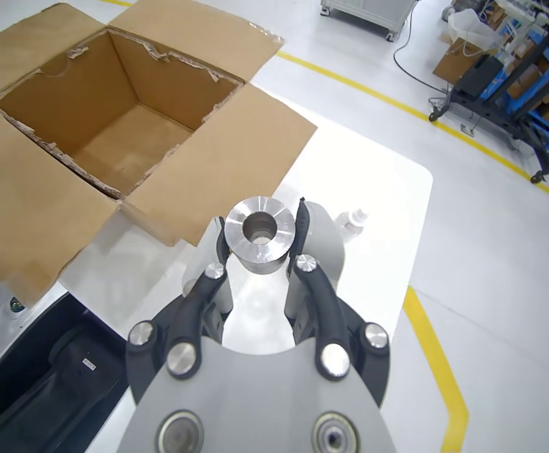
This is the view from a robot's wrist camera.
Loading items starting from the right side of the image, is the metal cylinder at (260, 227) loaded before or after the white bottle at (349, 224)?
After.
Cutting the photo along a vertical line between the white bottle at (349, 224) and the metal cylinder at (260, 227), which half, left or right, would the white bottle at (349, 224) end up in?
Right.
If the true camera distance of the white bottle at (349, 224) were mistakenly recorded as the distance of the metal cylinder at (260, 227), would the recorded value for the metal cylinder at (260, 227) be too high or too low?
Too high.
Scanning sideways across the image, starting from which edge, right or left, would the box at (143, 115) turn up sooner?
Left.
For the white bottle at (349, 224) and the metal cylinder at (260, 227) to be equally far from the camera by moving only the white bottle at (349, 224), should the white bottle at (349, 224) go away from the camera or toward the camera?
Toward the camera.
